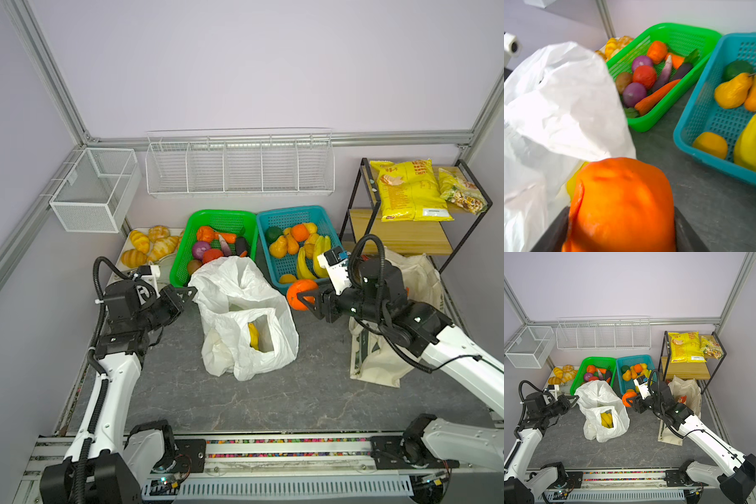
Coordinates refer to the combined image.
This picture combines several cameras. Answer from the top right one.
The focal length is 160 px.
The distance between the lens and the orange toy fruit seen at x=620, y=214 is 2.7 inches.
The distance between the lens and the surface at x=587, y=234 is 2.7 inches.
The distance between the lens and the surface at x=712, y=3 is 17.9 inches.
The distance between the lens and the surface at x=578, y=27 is 26.3 inches.
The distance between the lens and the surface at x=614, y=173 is 3.2 inches.
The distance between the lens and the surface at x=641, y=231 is 2.7 inches.
